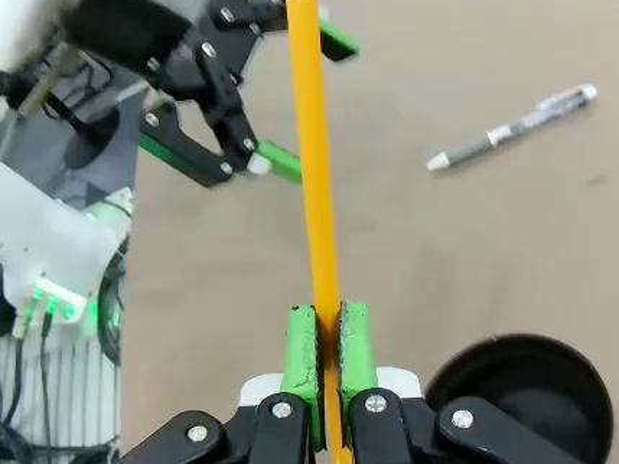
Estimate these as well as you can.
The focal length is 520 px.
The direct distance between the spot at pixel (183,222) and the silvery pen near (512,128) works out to 11.7 inches.
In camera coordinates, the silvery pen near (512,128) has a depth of 14.0 inches.
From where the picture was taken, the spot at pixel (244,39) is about 11.1 inches away.
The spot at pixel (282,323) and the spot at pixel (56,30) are 9.7 inches apart.
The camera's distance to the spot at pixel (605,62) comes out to 14.0 inches.
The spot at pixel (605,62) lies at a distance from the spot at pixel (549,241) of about 6.6 inches.
